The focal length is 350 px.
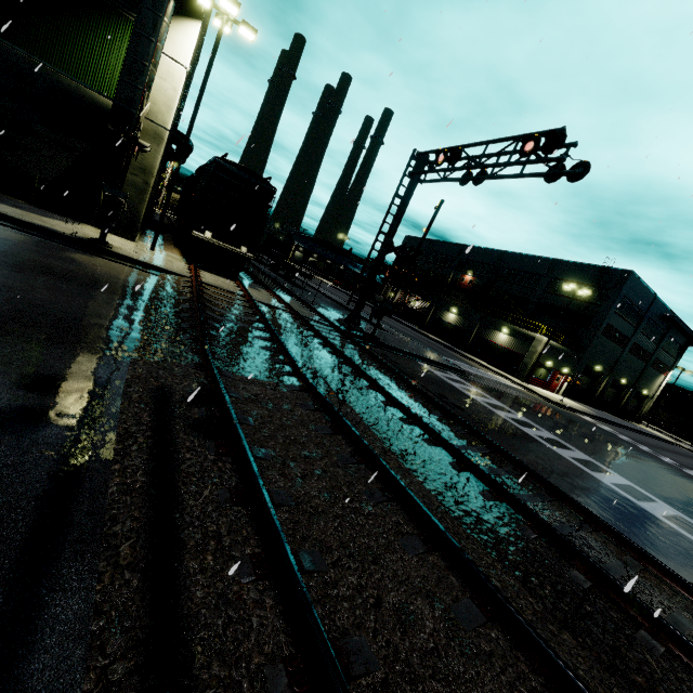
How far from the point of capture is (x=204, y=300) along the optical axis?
1098cm

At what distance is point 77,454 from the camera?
3.40 meters

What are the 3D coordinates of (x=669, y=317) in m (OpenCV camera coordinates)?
(39.85, -3.54, 42.72)

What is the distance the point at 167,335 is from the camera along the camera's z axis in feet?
23.3

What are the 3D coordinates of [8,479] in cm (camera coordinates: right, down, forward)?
(-279, 109, 286)

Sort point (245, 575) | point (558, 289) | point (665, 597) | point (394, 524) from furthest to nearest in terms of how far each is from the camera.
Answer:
point (558, 289) > point (665, 597) > point (394, 524) > point (245, 575)

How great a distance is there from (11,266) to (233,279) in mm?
9886

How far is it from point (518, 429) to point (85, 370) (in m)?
13.6

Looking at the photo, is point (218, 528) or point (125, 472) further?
point (125, 472)

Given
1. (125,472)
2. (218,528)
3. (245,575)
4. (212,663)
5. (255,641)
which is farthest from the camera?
(125,472)

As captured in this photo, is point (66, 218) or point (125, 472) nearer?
point (125, 472)

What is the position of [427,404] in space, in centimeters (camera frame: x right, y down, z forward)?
(240, 172, 1030)

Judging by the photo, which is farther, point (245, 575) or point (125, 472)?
point (125, 472)

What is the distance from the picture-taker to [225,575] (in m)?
2.66

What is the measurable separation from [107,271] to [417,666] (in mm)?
11609

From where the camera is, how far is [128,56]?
12.4 meters

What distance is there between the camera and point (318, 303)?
28.4 metres

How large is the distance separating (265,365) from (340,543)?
489 cm

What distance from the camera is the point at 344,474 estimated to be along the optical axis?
15.7 ft

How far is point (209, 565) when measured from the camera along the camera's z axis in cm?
270

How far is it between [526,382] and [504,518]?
3346cm

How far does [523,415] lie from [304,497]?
52.5 feet

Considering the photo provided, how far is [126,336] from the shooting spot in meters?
6.44
